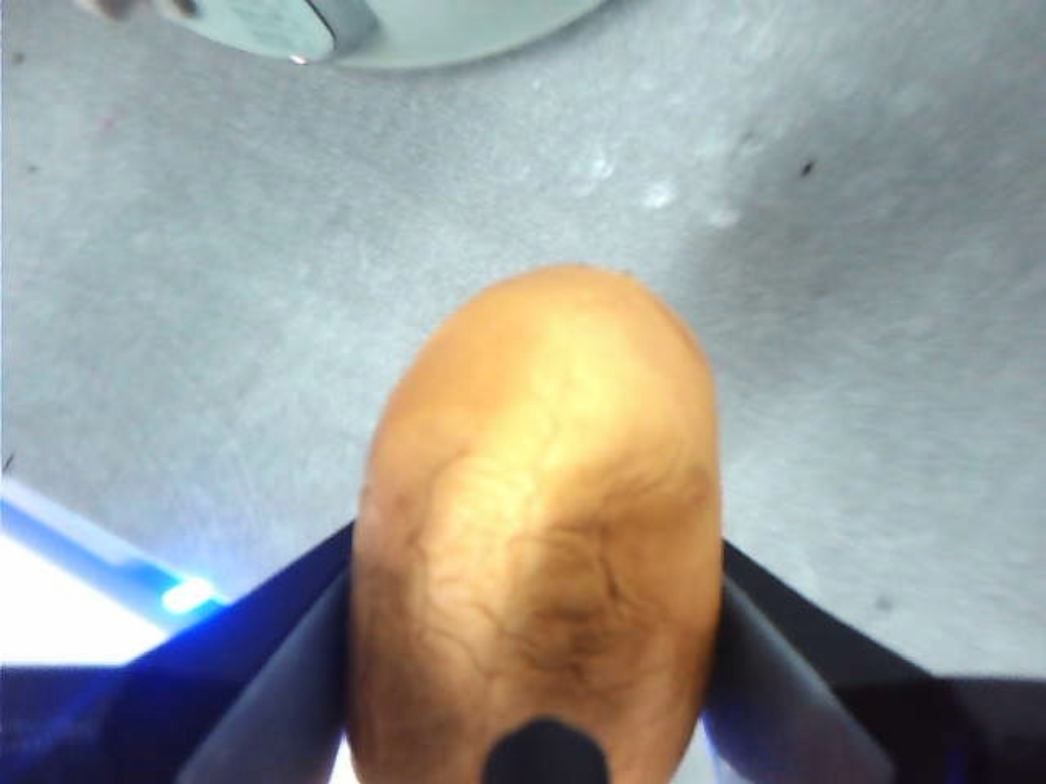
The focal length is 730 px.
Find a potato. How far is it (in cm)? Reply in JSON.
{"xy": [540, 523], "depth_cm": 8.7}
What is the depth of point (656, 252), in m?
0.280
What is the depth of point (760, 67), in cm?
27.3
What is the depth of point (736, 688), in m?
0.109
